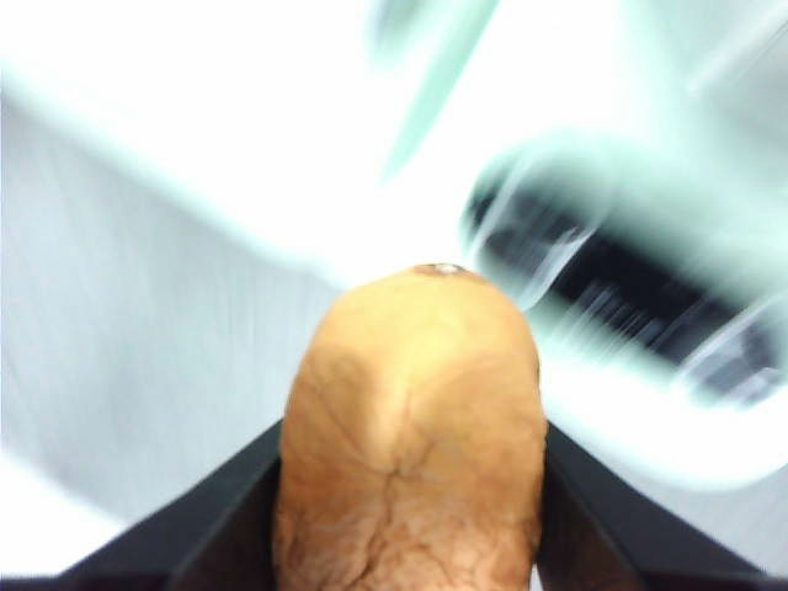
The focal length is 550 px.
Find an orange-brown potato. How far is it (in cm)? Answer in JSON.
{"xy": [414, 430], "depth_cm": 8.2}
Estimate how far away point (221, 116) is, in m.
0.177
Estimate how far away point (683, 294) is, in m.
0.197
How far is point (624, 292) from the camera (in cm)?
20.0
